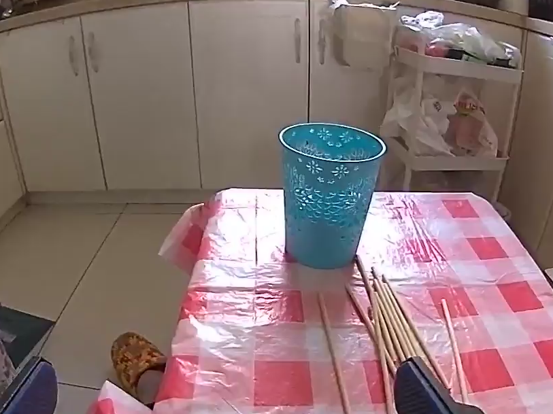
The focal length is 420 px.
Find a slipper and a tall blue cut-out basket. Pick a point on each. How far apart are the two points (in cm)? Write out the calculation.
Slipper: at (137, 355), depth ≈ 83.1 cm
Tall blue cut-out basket: at (329, 162), depth ≈ 43.7 cm
Difference across the image ≈ 43.1 cm
Depth difference = 83.1 − 43.7 = 39.4 cm
Straight-line distance = √(difference across the image² + depth difference²) = √(43.1² + 39.4²) = 58.4 cm
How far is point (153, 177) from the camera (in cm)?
149.8
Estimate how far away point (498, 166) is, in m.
1.047
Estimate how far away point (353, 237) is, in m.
0.510
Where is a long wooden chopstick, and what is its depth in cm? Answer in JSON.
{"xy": [337, 370], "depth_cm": 38.8}
